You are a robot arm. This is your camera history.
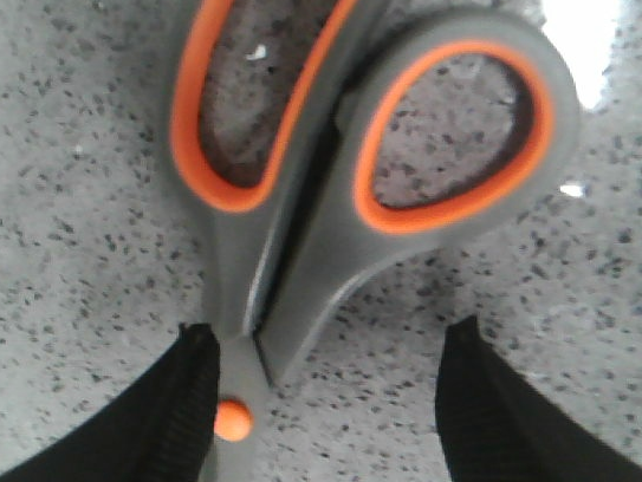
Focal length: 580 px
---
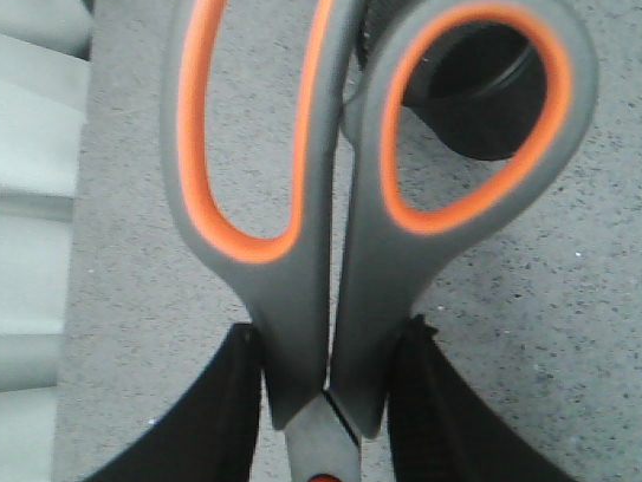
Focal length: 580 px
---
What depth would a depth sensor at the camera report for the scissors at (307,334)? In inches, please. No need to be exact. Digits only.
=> 4
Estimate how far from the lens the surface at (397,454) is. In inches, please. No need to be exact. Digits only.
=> 4
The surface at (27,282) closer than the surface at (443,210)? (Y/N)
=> N
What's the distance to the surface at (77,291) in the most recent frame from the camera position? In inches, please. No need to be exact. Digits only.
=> 19
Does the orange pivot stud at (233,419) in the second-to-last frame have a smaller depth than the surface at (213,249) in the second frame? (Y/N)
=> N
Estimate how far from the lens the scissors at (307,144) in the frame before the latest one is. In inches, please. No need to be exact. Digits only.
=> 4
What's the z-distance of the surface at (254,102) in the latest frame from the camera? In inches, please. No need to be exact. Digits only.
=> 17
